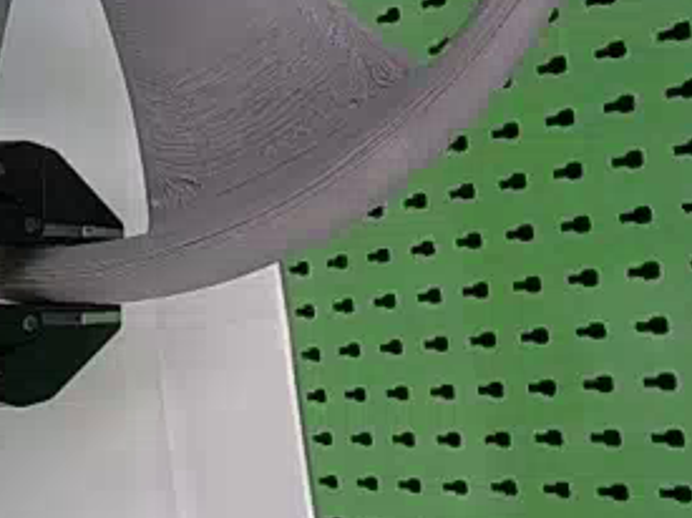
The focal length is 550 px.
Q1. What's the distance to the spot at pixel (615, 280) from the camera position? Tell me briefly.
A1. It's roughly 494 mm from the lens.

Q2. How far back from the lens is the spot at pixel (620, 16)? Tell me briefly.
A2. Its depth is about 490 mm.

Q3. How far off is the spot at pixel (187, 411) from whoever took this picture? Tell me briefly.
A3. The spot at pixel (187, 411) sits about 476 mm away.

